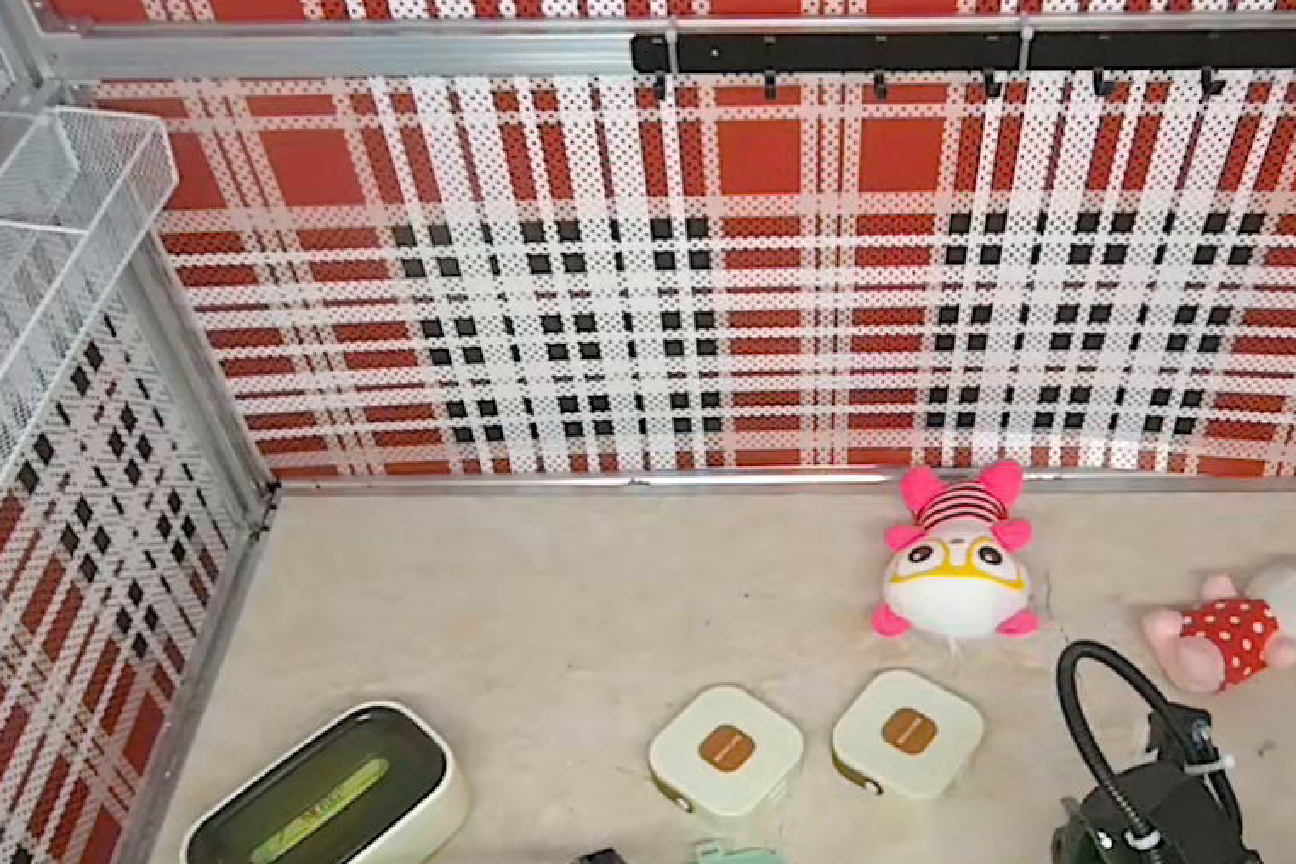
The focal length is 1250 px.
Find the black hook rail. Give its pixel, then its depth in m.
(659, 53), 0.893 m
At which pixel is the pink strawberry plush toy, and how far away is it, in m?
(1290, 614), 1.042 m
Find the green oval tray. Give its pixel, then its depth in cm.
(342, 820), 93.5 cm
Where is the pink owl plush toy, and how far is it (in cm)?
(956, 574), 107.3 cm
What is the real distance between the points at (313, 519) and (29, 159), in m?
0.437
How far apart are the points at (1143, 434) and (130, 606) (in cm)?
96.1
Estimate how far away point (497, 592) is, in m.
1.160
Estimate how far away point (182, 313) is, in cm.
109.3
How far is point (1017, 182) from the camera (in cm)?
103.5
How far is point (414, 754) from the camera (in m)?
0.970
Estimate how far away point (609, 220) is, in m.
1.054
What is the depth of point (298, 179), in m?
1.016
